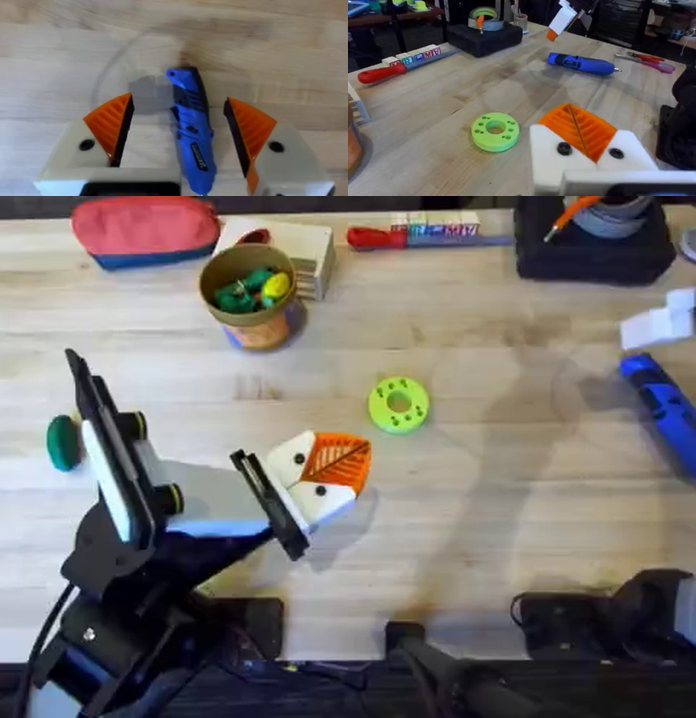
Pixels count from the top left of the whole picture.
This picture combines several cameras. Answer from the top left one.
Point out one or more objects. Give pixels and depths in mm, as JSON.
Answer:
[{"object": "screwdriver", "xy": [189, 136], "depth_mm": 276}]

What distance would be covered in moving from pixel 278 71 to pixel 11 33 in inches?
15.19

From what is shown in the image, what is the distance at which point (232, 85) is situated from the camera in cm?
31.1

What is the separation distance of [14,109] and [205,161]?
0.923 ft

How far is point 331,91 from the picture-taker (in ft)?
1.09

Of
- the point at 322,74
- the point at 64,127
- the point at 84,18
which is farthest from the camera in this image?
the point at 322,74

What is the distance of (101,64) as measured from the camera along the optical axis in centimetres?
28.2

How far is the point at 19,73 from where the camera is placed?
27.2 cm

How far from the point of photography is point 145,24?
27.8 cm

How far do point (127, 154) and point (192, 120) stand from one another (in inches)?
4.83

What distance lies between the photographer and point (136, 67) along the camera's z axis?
288mm

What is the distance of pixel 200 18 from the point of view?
284 millimetres

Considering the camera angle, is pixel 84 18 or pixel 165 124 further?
pixel 165 124

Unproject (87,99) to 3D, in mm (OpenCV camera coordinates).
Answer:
(-129, 6, 289)

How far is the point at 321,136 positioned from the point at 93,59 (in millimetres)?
400

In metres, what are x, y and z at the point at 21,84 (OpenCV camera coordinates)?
(-0.215, -0.015, 0.275)

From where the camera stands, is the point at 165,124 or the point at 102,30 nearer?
the point at 102,30

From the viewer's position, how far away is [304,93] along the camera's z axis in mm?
328
